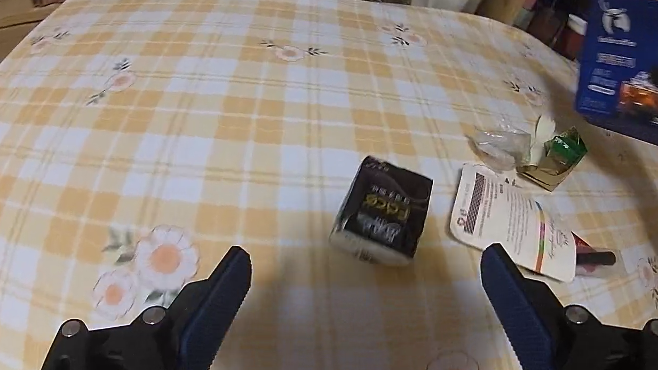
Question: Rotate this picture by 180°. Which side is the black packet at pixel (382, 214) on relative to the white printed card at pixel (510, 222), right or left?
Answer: right

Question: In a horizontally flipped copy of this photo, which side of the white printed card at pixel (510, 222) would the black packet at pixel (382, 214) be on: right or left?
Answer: right

